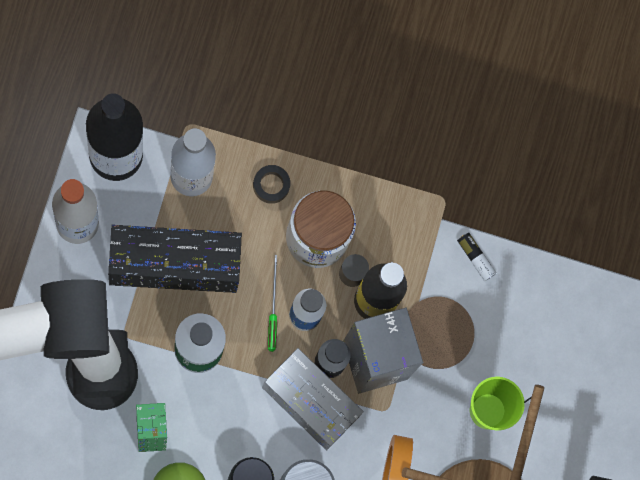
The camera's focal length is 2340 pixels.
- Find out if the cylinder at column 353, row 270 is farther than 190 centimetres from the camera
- yes
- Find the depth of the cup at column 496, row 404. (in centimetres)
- 313 centimetres
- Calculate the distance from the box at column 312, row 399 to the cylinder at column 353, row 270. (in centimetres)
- 19 centimetres
